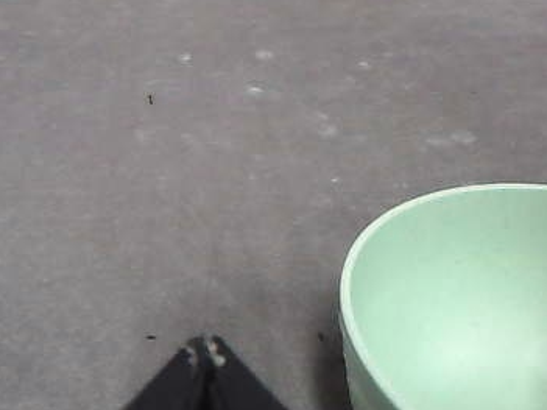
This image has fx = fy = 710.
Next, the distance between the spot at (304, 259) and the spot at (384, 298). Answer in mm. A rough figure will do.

about 103 mm

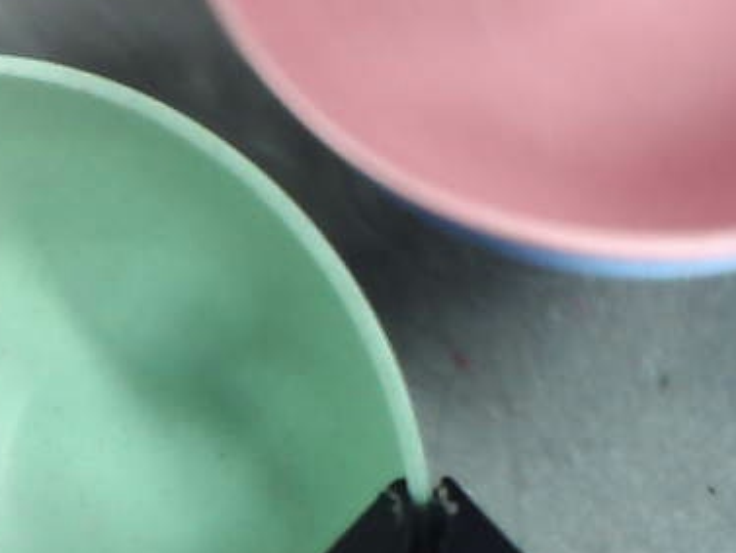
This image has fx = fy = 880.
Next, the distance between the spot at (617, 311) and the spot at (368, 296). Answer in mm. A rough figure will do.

about 64 mm

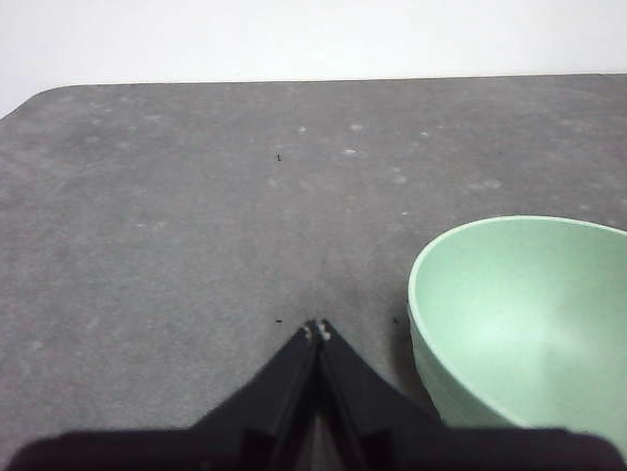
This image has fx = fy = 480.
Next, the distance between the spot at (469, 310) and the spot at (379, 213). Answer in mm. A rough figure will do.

about 162 mm

